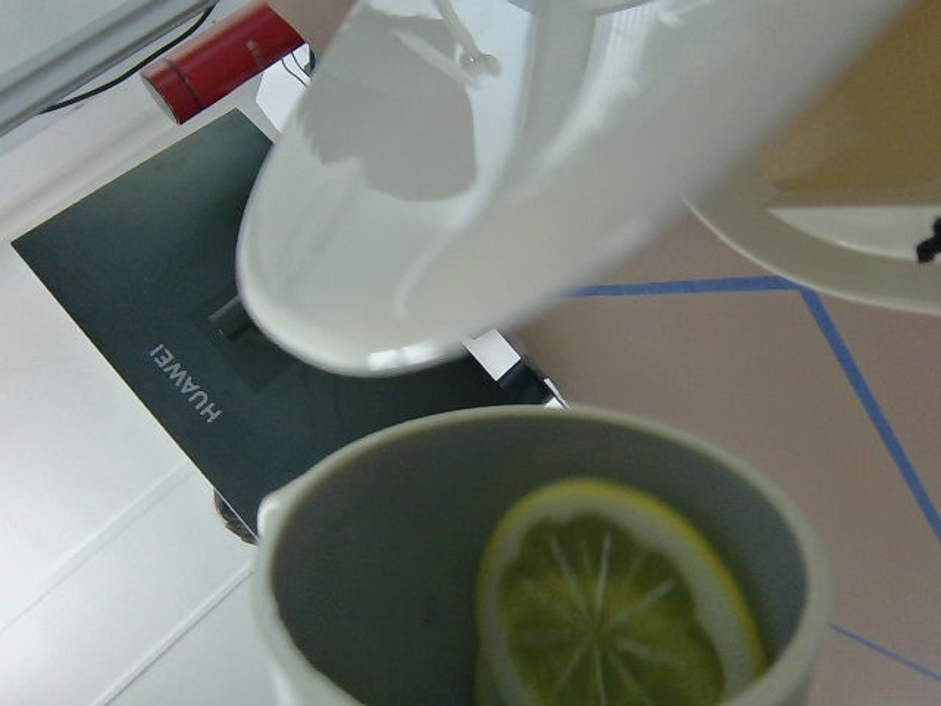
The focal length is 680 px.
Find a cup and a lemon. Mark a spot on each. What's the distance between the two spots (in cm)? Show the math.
Cup: at (355, 590), depth ≈ 13.9 cm
Lemon: at (618, 619), depth ≈ 13.9 cm
Offset across the image ≈ 5.4 cm
Depth offset = 13.9 - 13.9 = 0.0 cm
Total distance = √(offset across the image² + depth offset²) = √(5.4² + 0.0²) = 5.4 cm
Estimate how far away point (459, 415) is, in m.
0.14
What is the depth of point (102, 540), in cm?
229.8
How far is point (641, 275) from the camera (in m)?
0.47
